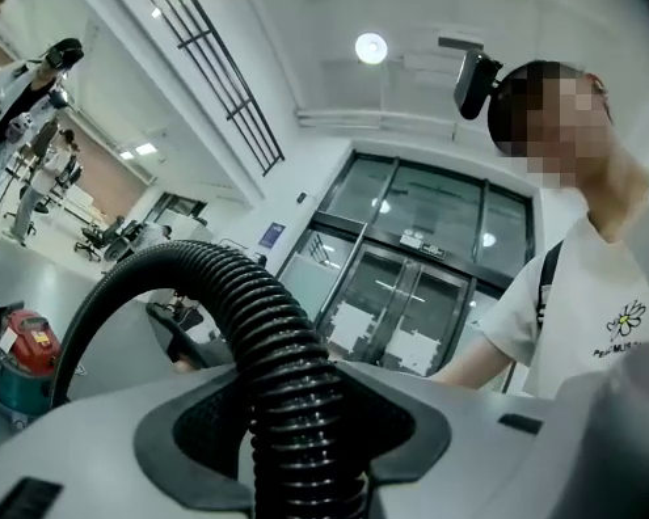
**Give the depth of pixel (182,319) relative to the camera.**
6.7 feet

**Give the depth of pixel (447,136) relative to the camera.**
9.9 feet

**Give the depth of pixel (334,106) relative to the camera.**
12.5 feet

